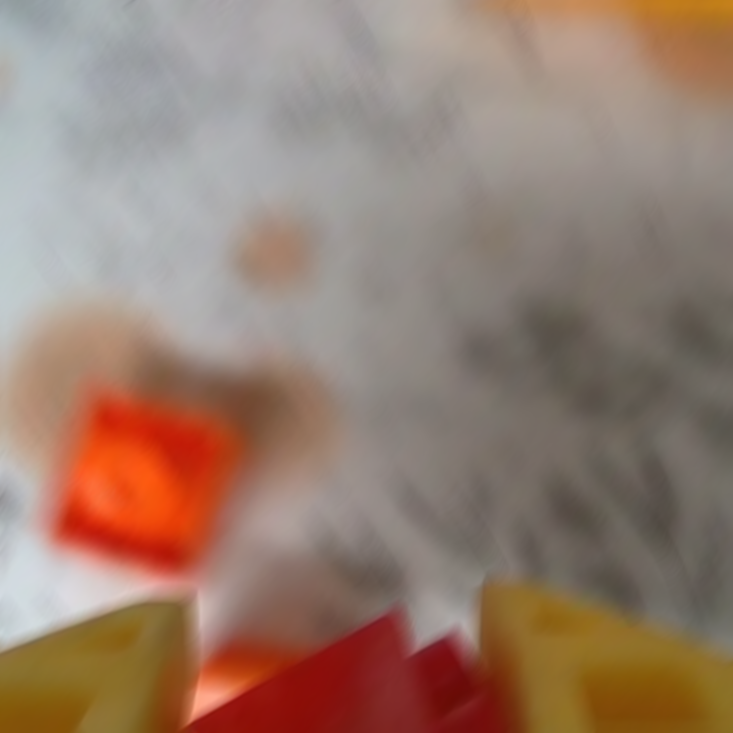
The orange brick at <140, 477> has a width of 31 millimeters.
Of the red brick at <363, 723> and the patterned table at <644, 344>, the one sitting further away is the patterned table.
